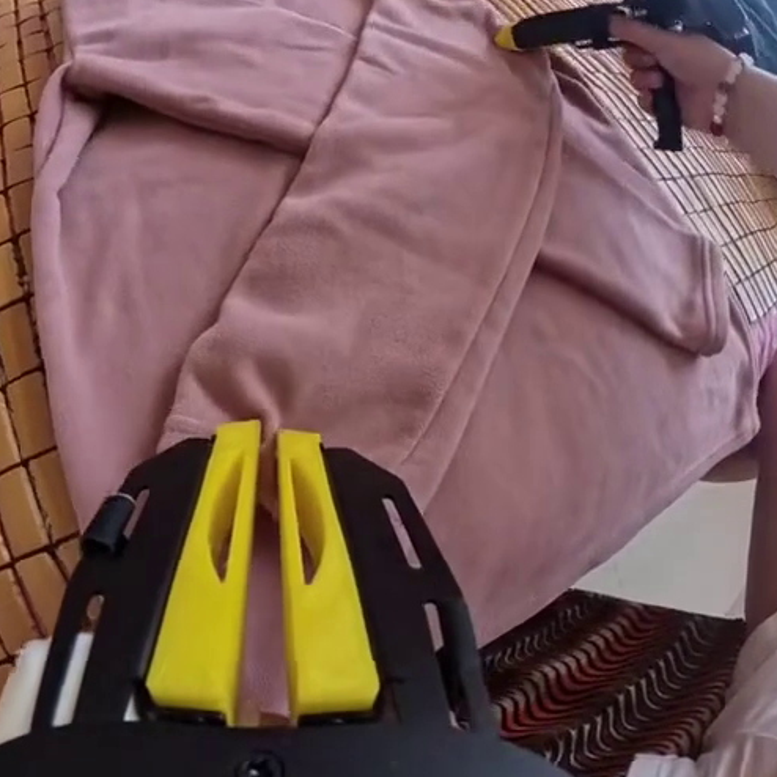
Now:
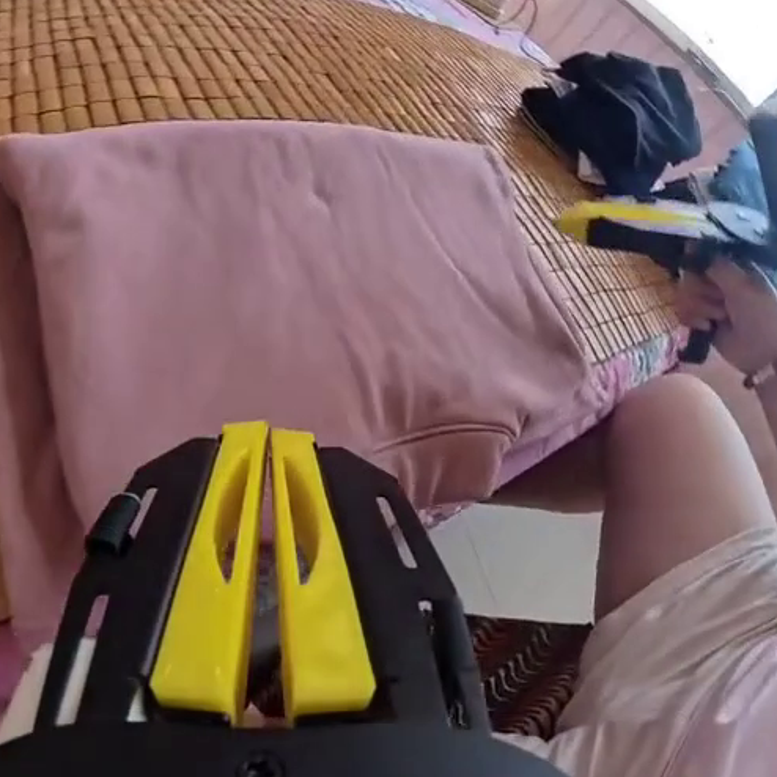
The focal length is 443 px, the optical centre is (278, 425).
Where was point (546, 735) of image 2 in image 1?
[694, 752]
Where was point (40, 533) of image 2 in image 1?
hidden
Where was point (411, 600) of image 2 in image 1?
on the gripper
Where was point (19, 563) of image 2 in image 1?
hidden
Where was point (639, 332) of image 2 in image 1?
out of view
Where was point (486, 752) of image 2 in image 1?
on the gripper
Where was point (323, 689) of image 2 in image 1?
on the gripper
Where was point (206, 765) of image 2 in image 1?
on the gripper
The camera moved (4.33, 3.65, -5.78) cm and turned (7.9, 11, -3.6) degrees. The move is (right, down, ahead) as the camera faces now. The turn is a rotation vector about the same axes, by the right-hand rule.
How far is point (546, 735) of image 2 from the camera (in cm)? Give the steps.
In image 1: (694, 752)
Lens distortion: too large to triangulate
Depth ≈ 26.8 cm
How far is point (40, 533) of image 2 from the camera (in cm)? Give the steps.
In image 1: hidden, so can't triangulate
Depth ≈ 20.4 cm
